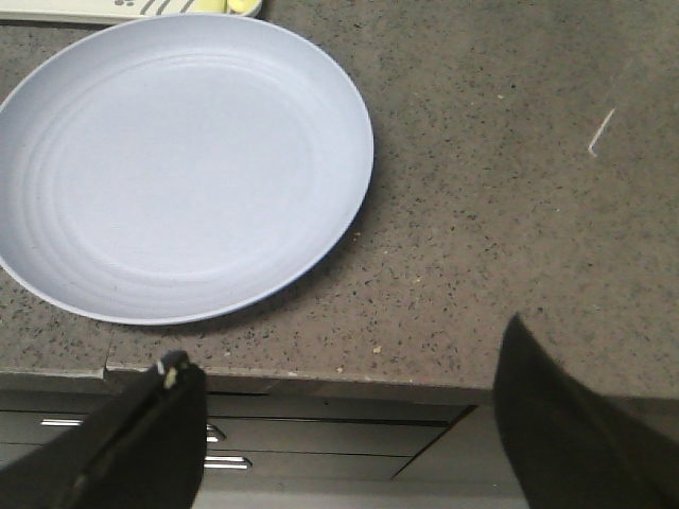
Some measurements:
Now find how far point (619, 375) is from the plate at (180, 160). (Unit: cm) A rough figure will do. Tell me briefly.
=> The real-world distance between the plate at (180, 160) and point (619, 375) is approximately 28 cm.
Now find how far point (139, 108) is from point (434, 379). (Unit: cm) A rough figure will do. Tell me briefly.
=> The real-world distance between point (434, 379) and point (139, 108) is approximately 26 cm.
Now find how far point (479, 251) is from point (643, 489). (Unit: cm) A rough figure will do. Tell me briefly.
=> The real-world distance between point (643, 489) and point (479, 251) is approximately 25 cm.
Now find how far point (258, 42) is from point (31, 110). (Unit: cm) A rough figure will do. Tell me briefly.
=> The real-world distance between point (31, 110) and point (258, 42) is approximately 15 cm.
